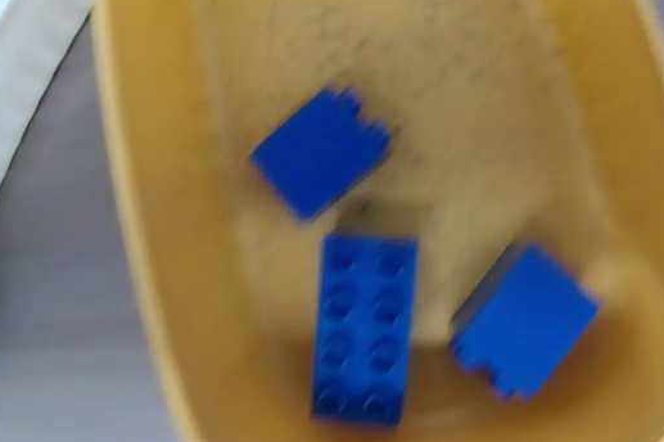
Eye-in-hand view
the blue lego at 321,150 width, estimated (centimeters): 4
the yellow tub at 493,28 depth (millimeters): 181
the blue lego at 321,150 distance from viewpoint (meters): 0.18
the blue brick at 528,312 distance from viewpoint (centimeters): 16
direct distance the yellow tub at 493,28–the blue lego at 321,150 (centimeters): 8
